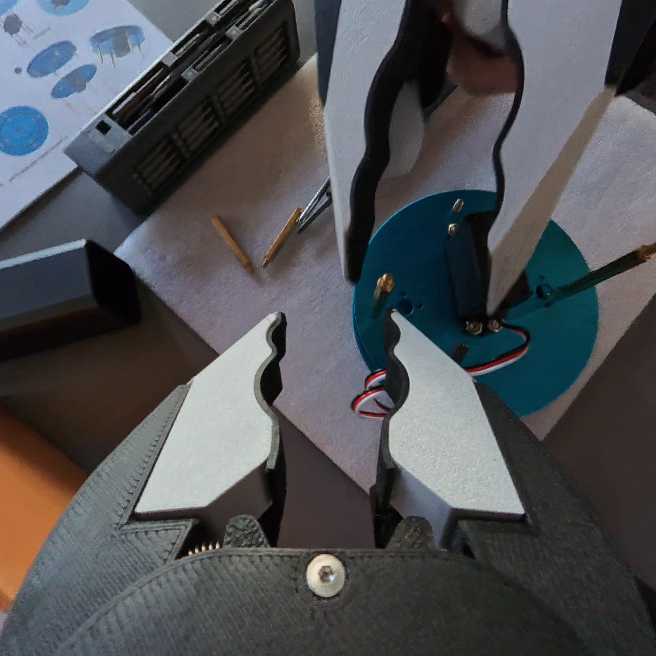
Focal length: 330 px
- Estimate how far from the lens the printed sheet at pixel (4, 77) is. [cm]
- Maybe 26.4 cm.
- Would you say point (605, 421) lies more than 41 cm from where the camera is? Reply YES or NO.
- NO.
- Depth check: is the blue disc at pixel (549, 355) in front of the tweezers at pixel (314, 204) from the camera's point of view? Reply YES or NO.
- YES.
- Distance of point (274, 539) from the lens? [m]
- Approximately 0.185 m.
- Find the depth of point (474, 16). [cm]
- Its depth is about 11.3 cm.
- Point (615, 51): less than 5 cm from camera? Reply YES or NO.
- NO.
